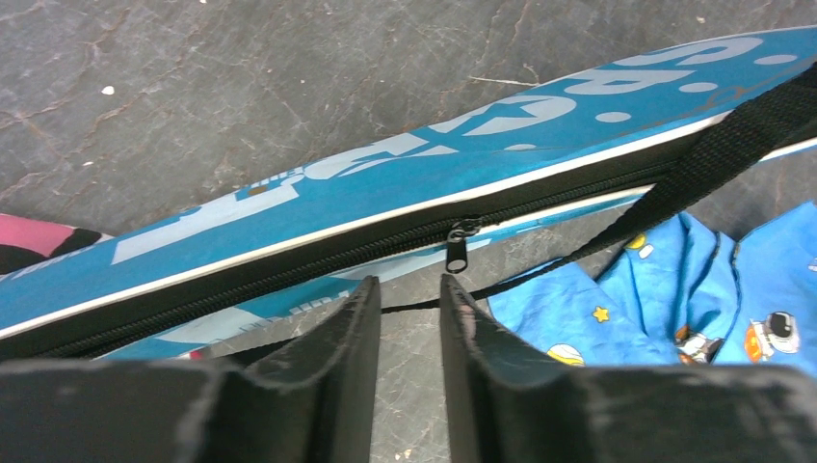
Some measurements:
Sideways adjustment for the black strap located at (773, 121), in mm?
Looks like 115 mm right.
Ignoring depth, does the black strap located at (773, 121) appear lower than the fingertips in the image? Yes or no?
No.
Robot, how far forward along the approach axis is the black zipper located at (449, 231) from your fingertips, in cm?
1.4 cm ahead.
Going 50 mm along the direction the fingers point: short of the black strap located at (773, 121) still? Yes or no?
no
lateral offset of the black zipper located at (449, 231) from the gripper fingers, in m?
That's 0.014 m right.
